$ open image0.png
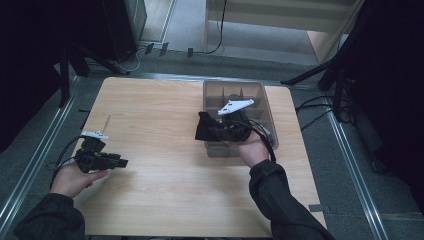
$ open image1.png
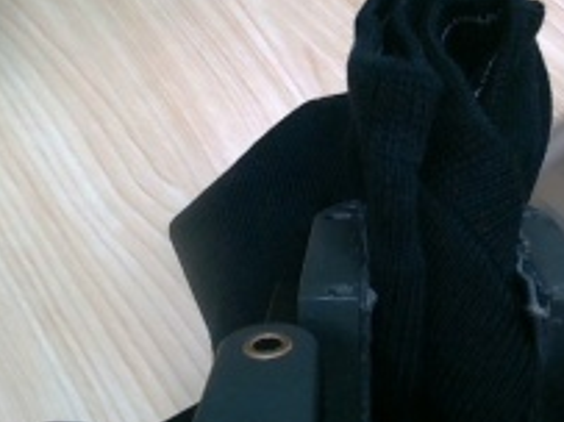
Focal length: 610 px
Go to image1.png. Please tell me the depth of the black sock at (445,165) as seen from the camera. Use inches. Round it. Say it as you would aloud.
three inches
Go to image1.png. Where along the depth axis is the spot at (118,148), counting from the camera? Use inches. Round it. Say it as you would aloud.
twelve inches
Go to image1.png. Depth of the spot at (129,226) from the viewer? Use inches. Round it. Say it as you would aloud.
eleven inches
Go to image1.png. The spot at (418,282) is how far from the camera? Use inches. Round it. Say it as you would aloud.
three inches
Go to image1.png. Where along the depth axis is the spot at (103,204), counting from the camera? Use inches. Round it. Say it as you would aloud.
eleven inches
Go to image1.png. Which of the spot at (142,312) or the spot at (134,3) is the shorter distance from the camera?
the spot at (142,312)
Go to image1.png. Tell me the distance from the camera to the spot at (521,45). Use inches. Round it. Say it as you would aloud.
three inches
